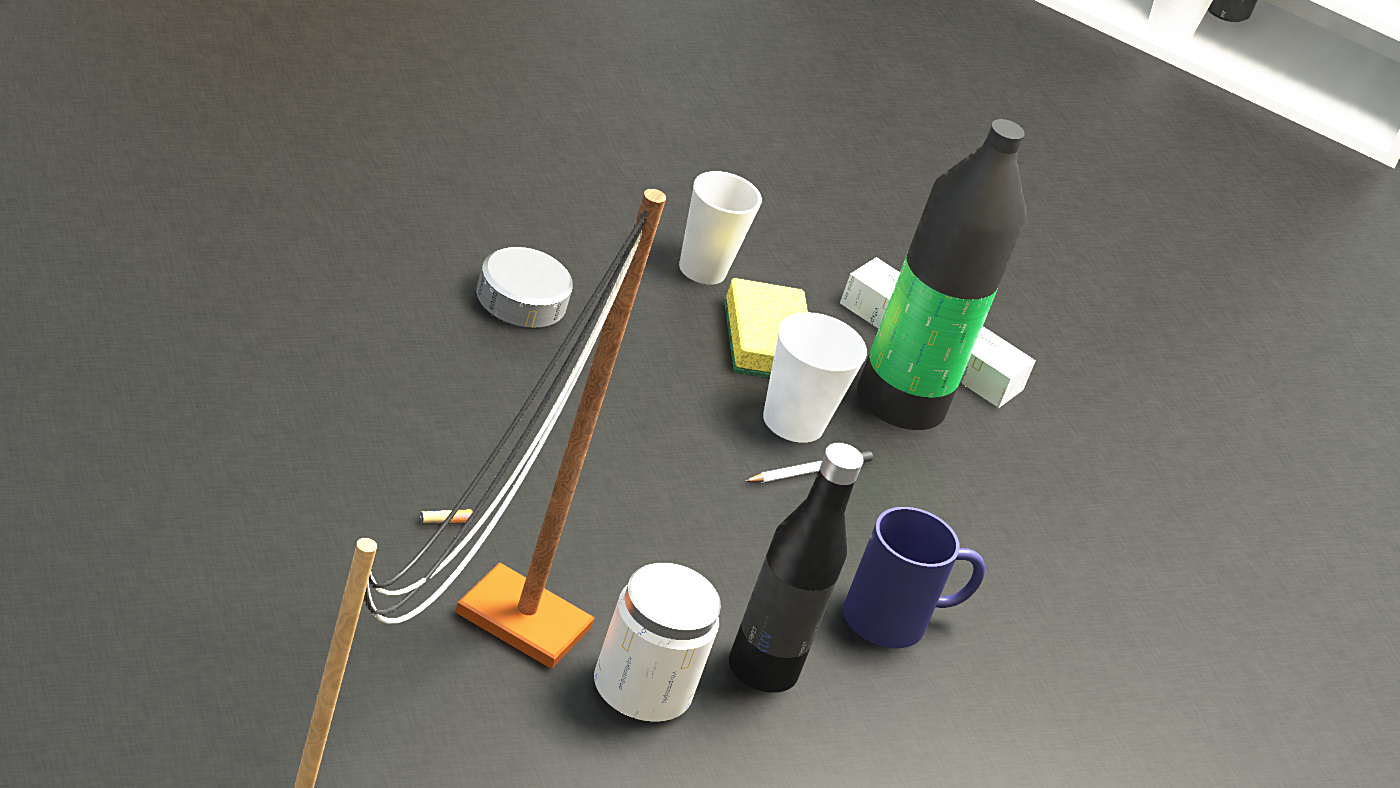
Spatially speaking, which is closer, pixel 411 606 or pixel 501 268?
pixel 411 606

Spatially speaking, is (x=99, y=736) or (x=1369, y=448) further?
(x=1369, y=448)

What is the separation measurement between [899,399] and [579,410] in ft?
1.76

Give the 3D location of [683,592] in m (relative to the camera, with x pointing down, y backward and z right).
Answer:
(0.155, -2.272, -0.013)

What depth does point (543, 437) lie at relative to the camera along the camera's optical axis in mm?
2150

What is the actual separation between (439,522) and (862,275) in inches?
22.91

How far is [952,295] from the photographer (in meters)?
2.60

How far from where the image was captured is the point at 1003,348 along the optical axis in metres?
2.77

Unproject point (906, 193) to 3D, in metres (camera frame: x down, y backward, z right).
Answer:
(-0.208, -3.013, 0.214)

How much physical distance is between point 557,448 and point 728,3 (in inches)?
33.42

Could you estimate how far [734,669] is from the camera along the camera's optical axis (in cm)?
237.3

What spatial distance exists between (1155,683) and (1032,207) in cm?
71.0

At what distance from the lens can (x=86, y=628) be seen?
7.289 ft

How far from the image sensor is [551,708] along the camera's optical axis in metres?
2.29

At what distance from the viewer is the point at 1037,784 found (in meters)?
2.37

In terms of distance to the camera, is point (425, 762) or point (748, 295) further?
point (748, 295)

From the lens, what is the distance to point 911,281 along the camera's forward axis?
103.12 inches
